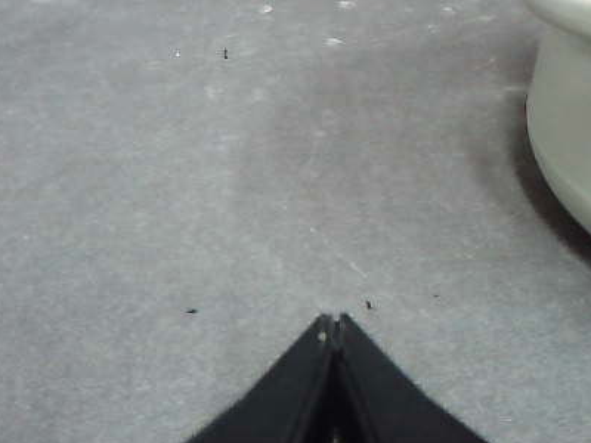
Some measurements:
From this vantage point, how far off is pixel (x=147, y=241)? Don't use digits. thirty-one centimetres
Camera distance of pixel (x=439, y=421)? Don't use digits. nine centimetres
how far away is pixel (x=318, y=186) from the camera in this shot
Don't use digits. thirty-three centimetres
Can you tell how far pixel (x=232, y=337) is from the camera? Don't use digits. twenty-six centimetres
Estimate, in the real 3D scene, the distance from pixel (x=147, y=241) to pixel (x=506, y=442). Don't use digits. seventeen centimetres
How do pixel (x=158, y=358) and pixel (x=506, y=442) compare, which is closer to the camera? pixel (x=506, y=442)
